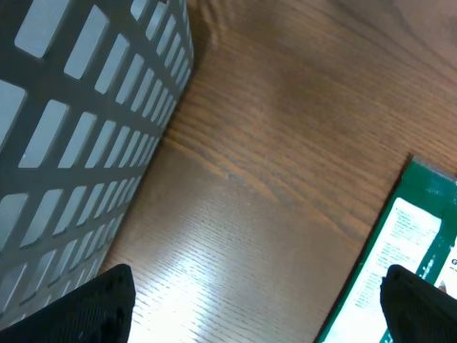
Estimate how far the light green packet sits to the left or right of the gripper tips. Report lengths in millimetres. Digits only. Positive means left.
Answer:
-195
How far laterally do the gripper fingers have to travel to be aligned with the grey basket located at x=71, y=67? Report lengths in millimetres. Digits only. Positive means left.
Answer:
66
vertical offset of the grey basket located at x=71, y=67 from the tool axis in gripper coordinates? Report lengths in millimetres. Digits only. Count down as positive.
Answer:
-58
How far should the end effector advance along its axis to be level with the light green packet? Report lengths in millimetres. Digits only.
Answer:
183
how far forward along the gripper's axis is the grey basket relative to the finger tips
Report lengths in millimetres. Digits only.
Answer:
43
